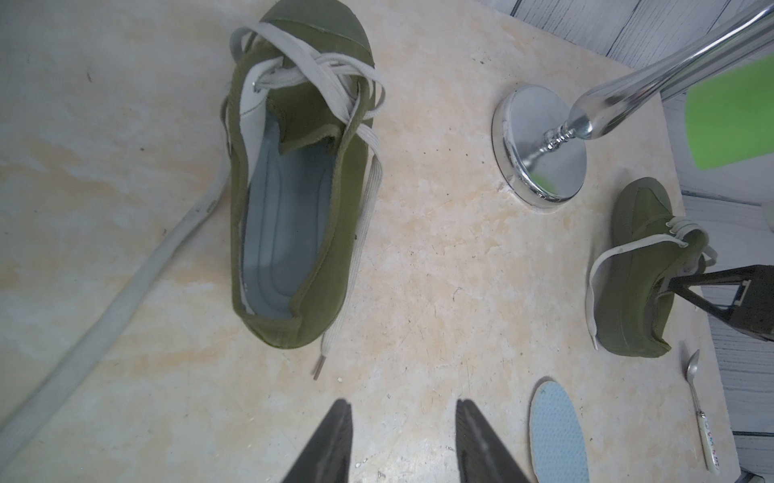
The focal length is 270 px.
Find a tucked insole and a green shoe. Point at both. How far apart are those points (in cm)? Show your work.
Tucked insole: at (288, 193), depth ≈ 18.6 cm
Green shoe: at (630, 314), depth ≈ 30.9 cm
Gap across the image ≈ 35.7 cm
Depth gap = 30.9 − 18.6 = 12.3 cm
Total distance = √(gap across the image² + depth gap²) = √(35.7² + 12.3²) = 37.8 cm
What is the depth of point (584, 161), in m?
0.359
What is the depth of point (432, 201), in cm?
27.7
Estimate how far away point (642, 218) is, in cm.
36.3
